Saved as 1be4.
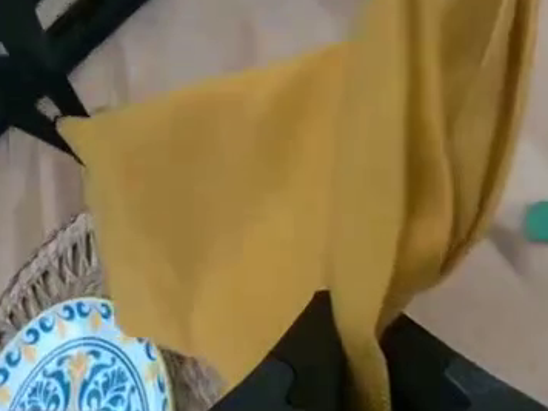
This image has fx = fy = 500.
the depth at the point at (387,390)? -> 7.3 centimeters.
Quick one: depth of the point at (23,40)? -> 19.5 centimeters.
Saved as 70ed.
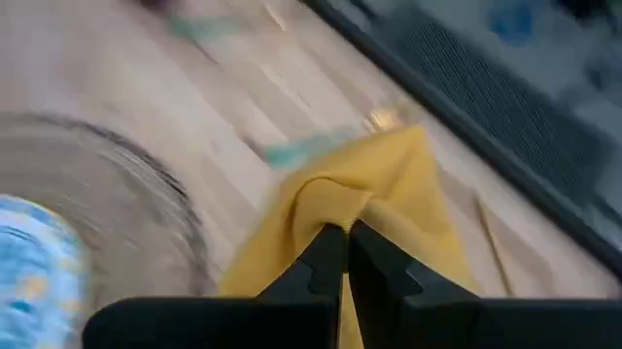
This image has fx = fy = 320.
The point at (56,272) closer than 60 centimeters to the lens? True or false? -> True.
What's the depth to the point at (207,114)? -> 39.1 centimeters.
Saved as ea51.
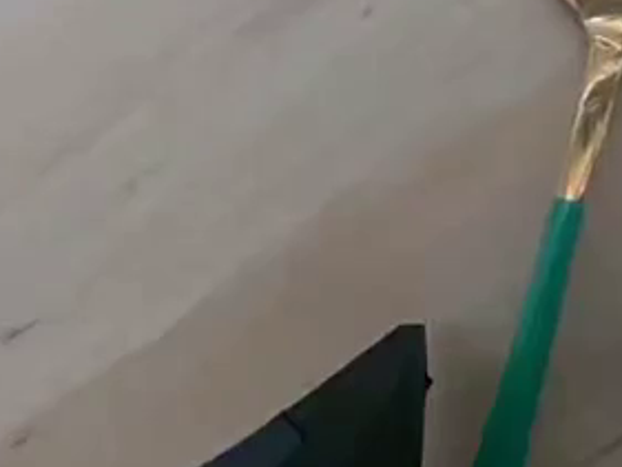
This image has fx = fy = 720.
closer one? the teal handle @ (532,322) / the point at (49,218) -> The teal handle @ (532,322).
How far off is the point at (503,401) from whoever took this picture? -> 10.5 centimeters.
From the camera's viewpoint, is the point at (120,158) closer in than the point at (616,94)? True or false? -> False.
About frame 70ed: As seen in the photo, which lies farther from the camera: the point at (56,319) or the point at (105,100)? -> The point at (105,100).
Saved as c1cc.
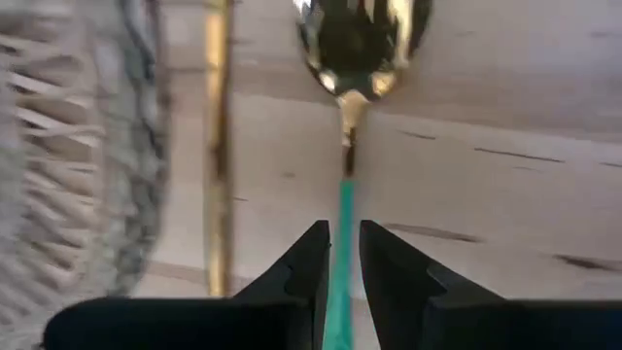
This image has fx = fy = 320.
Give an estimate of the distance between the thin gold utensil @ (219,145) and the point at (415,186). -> 8.2 centimeters.
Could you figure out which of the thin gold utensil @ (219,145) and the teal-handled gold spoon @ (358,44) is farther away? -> The thin gold utensil.
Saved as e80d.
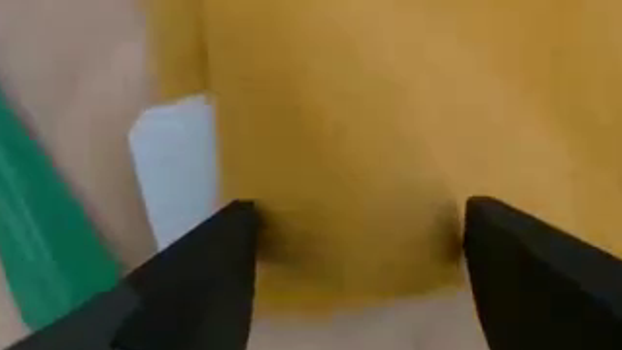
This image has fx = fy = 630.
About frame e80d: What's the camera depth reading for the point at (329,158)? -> 13.0 centimeters.
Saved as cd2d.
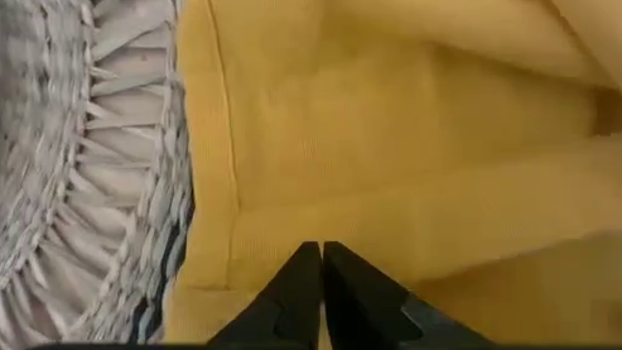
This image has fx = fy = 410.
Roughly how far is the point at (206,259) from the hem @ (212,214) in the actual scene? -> 1.5 centimeters.
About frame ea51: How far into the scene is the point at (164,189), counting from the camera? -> 13.2 centimeters.
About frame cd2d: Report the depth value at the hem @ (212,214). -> 13.0 centimeters.
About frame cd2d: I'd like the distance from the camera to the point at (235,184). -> 12.8 centimeters.
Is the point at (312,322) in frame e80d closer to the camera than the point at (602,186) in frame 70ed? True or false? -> True.
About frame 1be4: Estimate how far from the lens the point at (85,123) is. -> 19.8 centimeters.
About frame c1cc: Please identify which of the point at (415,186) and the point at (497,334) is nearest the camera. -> The point at (497,334).
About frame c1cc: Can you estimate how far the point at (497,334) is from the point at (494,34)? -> 10.0 centimeters.
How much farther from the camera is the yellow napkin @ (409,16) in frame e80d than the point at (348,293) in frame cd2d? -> 5.9 centimeters.
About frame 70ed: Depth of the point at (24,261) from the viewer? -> 28.1 centimeters.
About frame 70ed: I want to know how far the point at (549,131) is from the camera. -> 67.3 centimeters.
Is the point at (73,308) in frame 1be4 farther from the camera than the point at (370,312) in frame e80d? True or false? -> True.
